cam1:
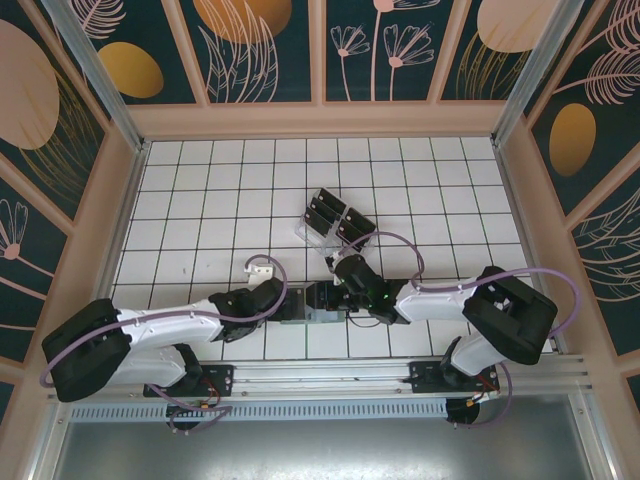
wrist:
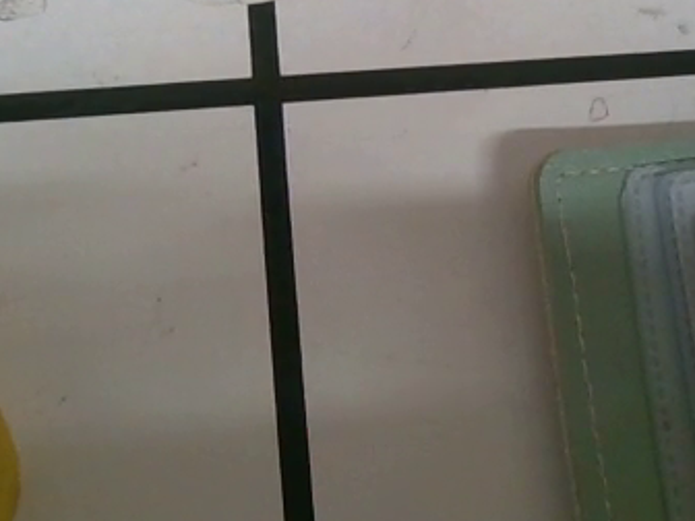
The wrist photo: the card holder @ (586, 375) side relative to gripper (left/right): right
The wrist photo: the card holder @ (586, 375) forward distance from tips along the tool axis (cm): 1.8
